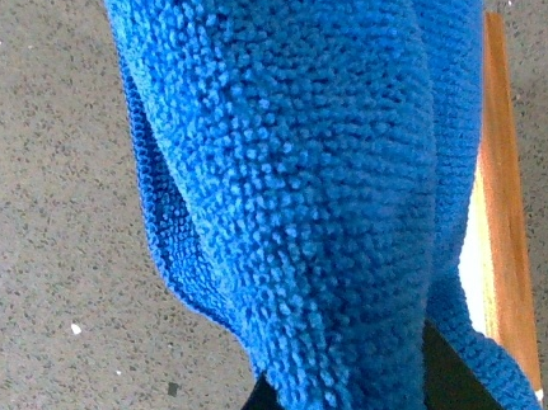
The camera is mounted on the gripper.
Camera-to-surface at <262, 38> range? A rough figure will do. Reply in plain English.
The surface at <262, 38> has a depth from the camera of 68 millimetres.
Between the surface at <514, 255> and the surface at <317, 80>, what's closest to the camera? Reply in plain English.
Out of the surface at <514, 255> and the surface at <317, 80>, closest to the camera is the surface at <317, 80>.
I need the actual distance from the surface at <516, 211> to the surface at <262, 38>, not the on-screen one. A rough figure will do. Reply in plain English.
From the surface at <516, 211> to the surface at <262, 38> it is 112 millimetres.
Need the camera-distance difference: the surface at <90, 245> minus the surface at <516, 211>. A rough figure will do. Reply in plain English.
The surface at <90, 245> sits deeper in the scene than the surface at <516, 211>, by 163 millimetres.
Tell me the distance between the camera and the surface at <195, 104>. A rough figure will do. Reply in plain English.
From the viewpoint of this photo, the surface at <195, 104> is 68 millimetres away.
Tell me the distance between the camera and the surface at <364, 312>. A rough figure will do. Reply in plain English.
The camera sees the surface at <364, 312> at a depth of 64 millimetres.
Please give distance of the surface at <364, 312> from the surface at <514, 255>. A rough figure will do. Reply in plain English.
The surface at <364, 312> and the surface at <514, 255> are 102 millimetres apart.
